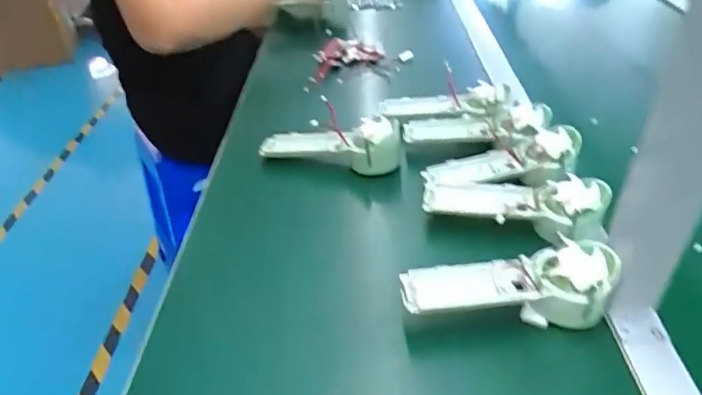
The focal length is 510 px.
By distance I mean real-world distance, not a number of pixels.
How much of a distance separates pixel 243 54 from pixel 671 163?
22.43 inches

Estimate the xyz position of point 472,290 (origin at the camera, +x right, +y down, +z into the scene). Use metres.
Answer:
(0.105, 0.080, 0.437)

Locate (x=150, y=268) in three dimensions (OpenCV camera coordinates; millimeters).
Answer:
(-615, 217, 1552)

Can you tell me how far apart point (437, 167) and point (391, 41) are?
419 millimetres

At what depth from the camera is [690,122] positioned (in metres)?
0.371

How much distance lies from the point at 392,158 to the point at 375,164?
22 millimetres

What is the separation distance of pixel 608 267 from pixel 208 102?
72.2 centimetres

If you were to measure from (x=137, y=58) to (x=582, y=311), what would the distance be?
940mm

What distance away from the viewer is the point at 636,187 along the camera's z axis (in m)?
0.404

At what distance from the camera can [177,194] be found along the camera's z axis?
4.200 ft

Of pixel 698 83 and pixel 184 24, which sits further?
pixel 184 24

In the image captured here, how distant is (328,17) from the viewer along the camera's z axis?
0.989 metres

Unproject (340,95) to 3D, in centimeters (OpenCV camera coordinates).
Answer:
(-1.7, -17.0, 84.4)

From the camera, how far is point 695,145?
37.7cm

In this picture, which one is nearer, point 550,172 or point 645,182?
point 645,182

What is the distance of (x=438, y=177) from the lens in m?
0.564

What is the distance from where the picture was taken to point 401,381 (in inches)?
27.85

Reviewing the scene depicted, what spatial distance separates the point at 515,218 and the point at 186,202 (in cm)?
98.1

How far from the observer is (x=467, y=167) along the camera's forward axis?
569mm

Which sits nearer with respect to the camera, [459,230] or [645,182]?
[645,182]

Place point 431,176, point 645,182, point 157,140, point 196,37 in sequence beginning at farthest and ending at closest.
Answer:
point 157,140, point 196,37, point 431,176, point 645,182

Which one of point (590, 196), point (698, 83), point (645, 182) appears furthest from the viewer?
point (590, 196)

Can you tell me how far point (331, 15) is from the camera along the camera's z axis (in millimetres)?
961
